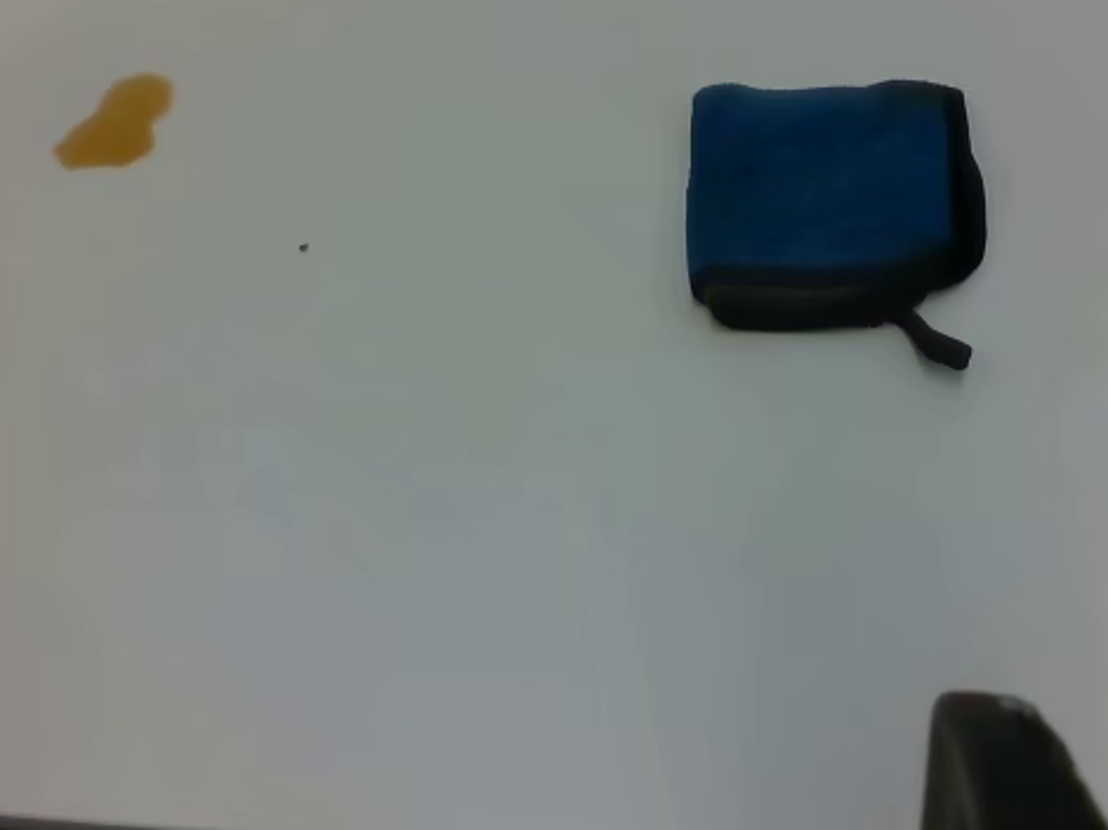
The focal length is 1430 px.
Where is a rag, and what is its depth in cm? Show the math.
Position in the image: (828, 203)
Opposite edges: (687, 225), (984, 225)
Apparent size = 984 − 687 = 297 px
Real size ≈ 11.6 cm
Distance from the camera = focal length × real size ÷ apparent size = 1430 × 11.6 ÷ 297 = 55.9 cm
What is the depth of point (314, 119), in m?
0.634
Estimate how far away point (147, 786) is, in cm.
48.2
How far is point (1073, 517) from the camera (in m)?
0.513
